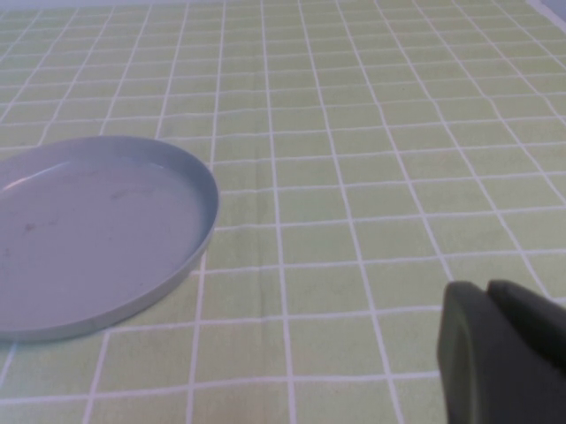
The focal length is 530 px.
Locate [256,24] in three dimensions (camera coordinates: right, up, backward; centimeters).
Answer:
(-3.0, 23.8, -64.3)

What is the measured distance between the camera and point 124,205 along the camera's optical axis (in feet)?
1.21

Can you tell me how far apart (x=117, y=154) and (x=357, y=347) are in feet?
0.80

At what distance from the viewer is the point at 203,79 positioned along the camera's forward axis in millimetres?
531

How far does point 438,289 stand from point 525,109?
0.24m

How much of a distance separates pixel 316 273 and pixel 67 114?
0.30m

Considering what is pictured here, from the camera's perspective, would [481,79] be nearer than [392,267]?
No

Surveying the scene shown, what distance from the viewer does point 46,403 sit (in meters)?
0.26

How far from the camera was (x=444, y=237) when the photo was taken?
0.34m

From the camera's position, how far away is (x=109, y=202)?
37.1 centimetres

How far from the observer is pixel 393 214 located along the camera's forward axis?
35.9 centimetres

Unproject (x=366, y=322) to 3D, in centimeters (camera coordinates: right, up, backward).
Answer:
(4.6, -5.3, -28.9)

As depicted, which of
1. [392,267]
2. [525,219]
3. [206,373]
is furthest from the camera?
[525,219]

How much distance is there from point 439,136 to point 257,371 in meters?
0.26

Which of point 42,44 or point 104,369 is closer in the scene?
point 104,369

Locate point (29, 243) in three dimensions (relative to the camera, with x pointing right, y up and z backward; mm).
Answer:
(-159, -13, -342)

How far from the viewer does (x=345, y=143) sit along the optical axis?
1.407 feet

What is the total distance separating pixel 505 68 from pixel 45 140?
0.43 metres

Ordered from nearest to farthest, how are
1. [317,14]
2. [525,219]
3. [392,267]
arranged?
[392,267] → [525,219] → [317,14]

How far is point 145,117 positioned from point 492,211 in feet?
0.97

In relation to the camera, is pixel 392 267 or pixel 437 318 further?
pixel 392 267

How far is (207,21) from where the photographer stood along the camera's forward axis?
65.7cm

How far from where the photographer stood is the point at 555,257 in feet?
1.06
